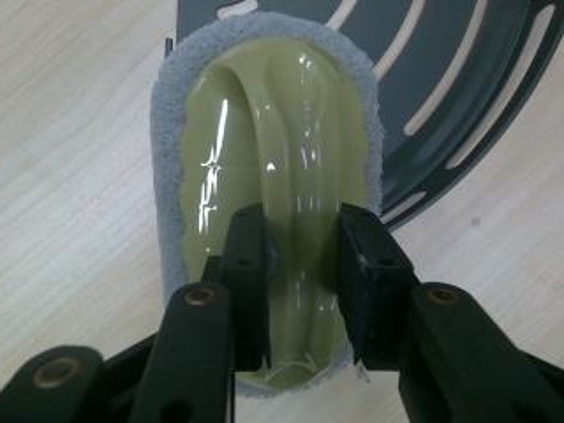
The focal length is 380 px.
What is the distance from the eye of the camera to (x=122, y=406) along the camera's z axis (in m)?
0.060

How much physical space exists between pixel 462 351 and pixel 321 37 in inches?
4.03

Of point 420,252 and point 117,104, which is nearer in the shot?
point 117,104

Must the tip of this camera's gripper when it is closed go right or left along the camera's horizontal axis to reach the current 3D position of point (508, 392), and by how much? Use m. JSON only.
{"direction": "right", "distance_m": 0.025}

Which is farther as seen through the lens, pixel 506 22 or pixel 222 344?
pixel 506 22

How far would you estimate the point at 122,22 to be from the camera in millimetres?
212

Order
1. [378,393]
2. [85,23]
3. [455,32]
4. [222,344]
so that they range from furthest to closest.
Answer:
[378,393]
[455,32]
[85,23]
[222,344]

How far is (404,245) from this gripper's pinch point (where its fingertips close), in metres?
0.164

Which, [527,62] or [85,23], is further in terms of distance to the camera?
[527,62]

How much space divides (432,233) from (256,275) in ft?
0.707

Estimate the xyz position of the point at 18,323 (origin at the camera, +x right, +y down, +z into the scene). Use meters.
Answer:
(-0.159, 0.068, 0.220)

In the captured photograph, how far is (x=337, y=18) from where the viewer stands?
23.4 cm

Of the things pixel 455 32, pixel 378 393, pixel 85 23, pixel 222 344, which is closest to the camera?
pixel 222 344

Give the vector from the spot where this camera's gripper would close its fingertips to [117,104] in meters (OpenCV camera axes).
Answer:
(-0.101, -0.069, 0.104)

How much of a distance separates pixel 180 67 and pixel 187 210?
0.130ft

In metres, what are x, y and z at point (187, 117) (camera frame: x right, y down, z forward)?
(-0.025, -0.025, 0.101)

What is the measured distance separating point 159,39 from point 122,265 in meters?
0.136

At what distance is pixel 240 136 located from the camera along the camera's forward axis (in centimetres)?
9.8

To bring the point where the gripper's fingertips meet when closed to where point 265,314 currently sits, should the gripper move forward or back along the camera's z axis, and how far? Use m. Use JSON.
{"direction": "back", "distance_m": 0.036}

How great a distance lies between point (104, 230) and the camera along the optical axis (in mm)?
224

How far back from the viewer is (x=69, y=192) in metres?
0.218

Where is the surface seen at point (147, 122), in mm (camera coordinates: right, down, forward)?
(-80, -53, 221)

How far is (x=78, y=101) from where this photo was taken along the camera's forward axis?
0.699ft

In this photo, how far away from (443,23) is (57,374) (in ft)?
0.900

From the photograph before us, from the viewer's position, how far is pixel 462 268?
267 mm

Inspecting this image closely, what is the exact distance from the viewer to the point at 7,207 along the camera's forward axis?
21.2cm

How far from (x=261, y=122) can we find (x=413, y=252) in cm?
19.9
